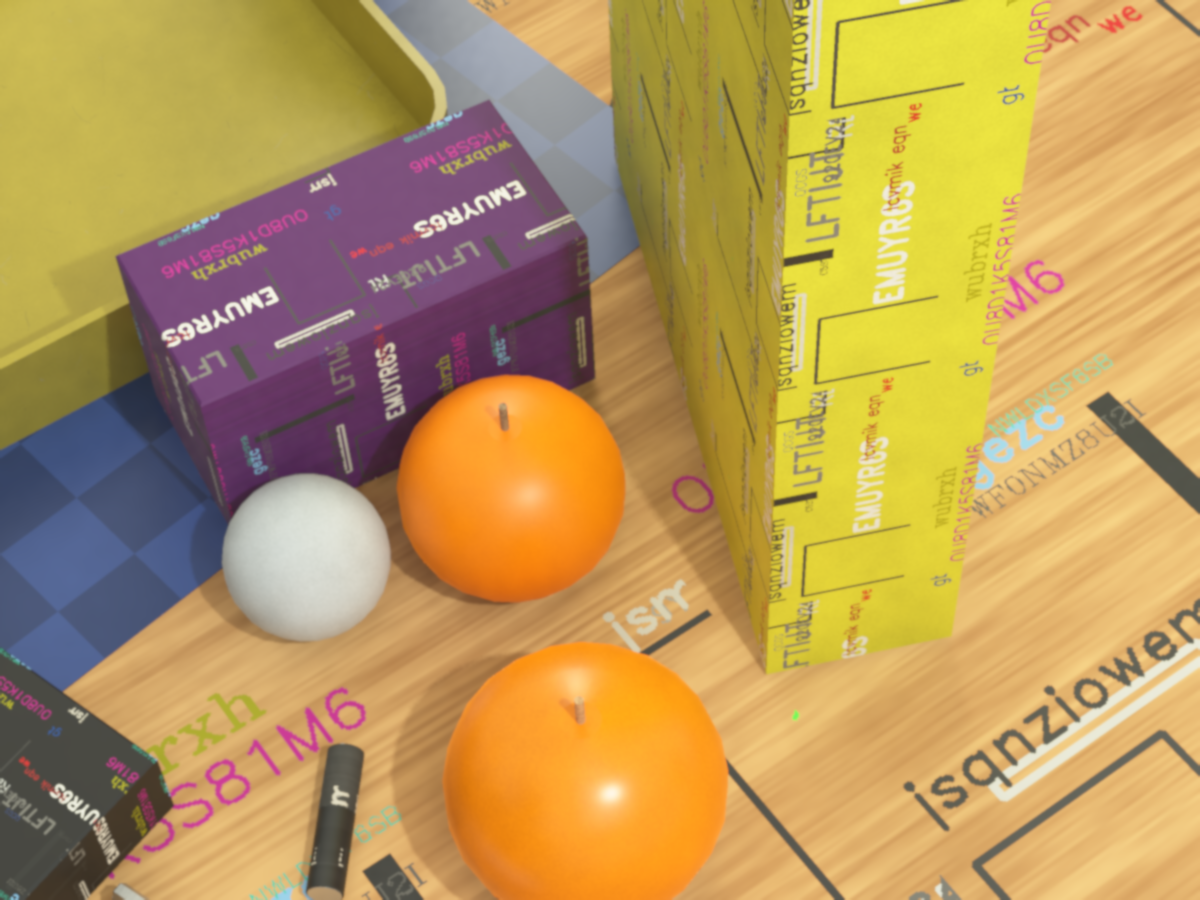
[request] distance from the battery at (335, 822) to the ball at (306, 557)?
[reply] 7.3 cm
[request] How far off is the ball at (306, 557) from whoever took this picture?
[reply] 70.4 cm
[request] How far does the camera sit from the point at (751, 283)?
[reply] 62.3 cm
[request] What distance is the battery at (335, 822) from the camera at?
[reply] 69.4 cm
[request] what's the real distance the box at (360, 305) to the point at (989, 235)
[reply] 20.9 cm
[request] I'd like to know which is nearer the camera: the point at (688, 268) or the point at (989, 235).
[reply] the point at (989, 235)
[request] Roughly how far is the point at (751, 283) from the point at (1189, 279) in the actual scene?
[reply] 23.7 cm
